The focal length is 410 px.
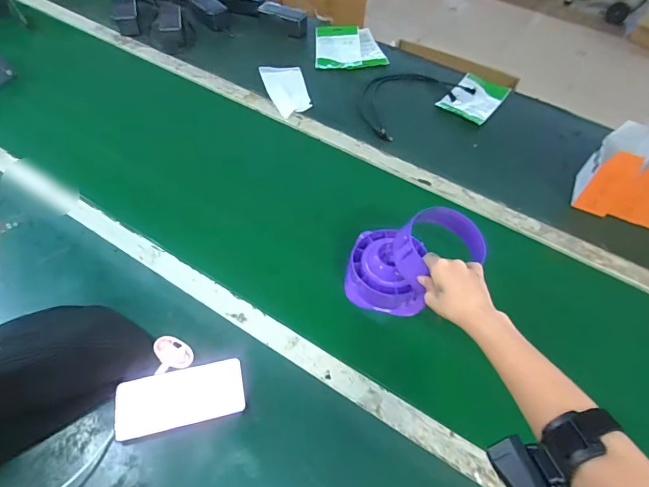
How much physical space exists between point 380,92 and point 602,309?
0.68 m

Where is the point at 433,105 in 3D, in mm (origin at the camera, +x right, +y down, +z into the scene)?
(271, -342, 1000)

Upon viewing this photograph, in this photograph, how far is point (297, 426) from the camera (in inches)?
21.35

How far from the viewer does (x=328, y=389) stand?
0.57m

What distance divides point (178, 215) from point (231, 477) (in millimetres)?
513

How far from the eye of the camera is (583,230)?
0.83 m

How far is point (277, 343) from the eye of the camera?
0.61m

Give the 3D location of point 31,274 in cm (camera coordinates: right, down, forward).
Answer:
(-46.8, 5.0, 68.1)

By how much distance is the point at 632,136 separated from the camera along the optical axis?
72.5cm

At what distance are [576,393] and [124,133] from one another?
84.3 centimetres

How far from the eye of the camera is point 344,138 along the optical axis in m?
0.91

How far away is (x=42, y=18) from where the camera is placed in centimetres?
118.3

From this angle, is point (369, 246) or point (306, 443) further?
point (369, 246)

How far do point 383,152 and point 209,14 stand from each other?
69.8cm

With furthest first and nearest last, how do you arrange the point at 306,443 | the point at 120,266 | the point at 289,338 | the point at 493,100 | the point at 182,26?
the point at 182,26 → the point at 493,100 → the point at 120,266 → the point at 289,338 → the point at 306,443

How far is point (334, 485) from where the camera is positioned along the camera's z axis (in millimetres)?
506

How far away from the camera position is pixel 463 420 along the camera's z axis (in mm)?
733

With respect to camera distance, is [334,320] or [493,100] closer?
[334,320]

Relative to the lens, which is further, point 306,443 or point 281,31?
point 281,31

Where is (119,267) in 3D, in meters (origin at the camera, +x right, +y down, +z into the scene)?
(-0.336, 0.040, 0.692)

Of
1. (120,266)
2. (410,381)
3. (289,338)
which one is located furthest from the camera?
(410,381)

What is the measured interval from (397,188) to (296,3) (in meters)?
1.74

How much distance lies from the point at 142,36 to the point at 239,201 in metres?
0.63
